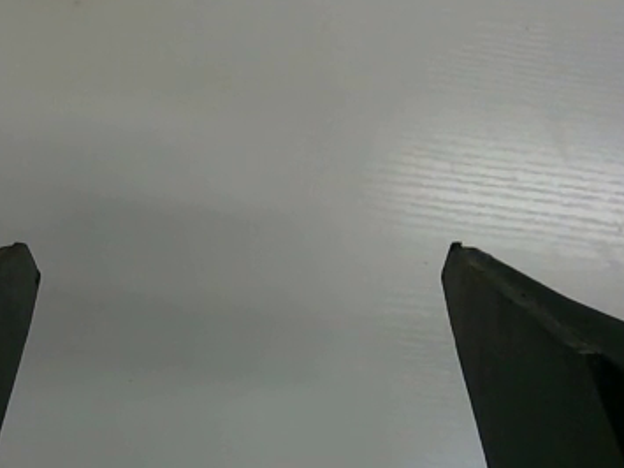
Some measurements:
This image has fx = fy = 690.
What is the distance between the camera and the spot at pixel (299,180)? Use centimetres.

Close to 32.2 centimetres.

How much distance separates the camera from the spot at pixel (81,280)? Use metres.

Maybe 0.322 metres.

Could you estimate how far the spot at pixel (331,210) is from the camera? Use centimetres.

It's roughly 32.3 centimetres from the lens.

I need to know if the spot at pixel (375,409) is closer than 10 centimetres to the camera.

No.

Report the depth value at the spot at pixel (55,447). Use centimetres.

Estimated at 32.7 centimetres.

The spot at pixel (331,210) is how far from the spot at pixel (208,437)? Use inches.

Close to 4.8 inches.

